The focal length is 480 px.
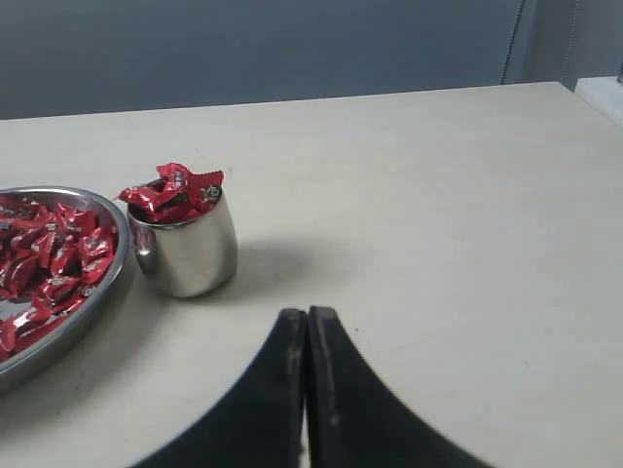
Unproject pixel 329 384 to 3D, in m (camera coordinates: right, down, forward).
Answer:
(0.003, 0.029, 0.081)

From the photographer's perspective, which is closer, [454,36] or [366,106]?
[366,106]

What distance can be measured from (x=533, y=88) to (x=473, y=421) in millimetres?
529

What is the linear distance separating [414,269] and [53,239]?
29.4cm

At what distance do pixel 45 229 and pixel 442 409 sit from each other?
34.0 centimetres

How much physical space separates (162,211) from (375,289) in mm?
168

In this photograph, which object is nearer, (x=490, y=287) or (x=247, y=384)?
(x=247, y=384)

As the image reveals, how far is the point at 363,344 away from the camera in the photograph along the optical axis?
0.327 metres

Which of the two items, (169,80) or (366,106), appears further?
(169,80)

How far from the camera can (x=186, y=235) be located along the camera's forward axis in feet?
1.065

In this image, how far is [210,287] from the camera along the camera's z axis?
14.11 inches

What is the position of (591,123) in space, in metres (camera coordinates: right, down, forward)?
(0.332, -0.106, 0.572)

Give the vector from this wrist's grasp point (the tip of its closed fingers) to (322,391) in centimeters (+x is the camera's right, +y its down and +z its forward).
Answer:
(0.3, -0.2, -4.0)

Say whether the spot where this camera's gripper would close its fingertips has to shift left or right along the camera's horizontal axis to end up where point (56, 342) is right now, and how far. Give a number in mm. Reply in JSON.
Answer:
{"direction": "left", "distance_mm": 158}

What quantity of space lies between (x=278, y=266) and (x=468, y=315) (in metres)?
0.149

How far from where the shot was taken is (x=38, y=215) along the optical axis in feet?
1.389

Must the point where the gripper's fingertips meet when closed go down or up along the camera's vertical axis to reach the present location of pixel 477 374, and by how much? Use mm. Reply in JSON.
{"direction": "down", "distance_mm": 70}

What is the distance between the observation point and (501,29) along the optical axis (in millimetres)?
926

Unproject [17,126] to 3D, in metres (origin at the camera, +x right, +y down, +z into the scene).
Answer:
(-0.382, -0.113, 0.631)

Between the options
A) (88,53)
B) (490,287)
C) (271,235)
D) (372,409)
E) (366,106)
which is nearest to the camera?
(372,409)

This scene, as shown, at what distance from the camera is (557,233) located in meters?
0.414

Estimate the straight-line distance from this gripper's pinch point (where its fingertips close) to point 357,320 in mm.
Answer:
231

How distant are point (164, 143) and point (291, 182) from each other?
0.181m

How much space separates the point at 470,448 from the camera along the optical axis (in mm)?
268

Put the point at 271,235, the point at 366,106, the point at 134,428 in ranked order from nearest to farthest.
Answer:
the point at 134,428
the point at 271,235
the point at 366,106

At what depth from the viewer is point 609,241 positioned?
1.322ft

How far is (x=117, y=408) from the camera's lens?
29.7 cm
